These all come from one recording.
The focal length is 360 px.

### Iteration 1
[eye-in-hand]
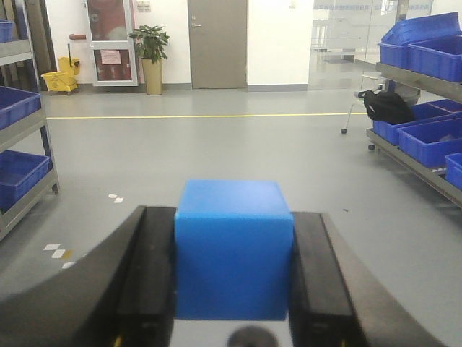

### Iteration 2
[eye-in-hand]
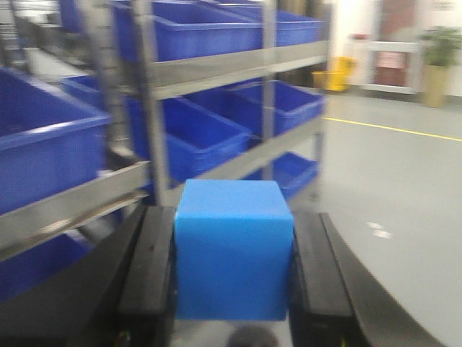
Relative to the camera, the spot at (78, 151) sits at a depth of 0.8 m.
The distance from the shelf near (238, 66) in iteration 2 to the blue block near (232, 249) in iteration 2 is 1.3 m.
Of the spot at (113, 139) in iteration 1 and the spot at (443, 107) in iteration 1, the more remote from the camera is the spot at (113, 139) in iteration 1.
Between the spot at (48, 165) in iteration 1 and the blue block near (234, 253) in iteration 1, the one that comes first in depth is the blue block near (234, 253) in iteration 1.
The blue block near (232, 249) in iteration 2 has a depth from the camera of 0.1 m.
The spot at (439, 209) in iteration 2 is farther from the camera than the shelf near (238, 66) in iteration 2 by 0.7 m.
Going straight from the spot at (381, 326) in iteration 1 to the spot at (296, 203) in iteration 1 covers 2.2 m.
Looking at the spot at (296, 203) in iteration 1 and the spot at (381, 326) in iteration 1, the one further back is the spot at (296, 203) in iteration 1.
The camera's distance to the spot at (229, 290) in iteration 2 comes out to 0.1 m.
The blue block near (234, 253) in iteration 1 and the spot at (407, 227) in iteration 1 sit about 2.1 m from each other.
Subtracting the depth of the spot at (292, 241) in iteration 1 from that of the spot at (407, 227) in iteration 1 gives 1.8 m.
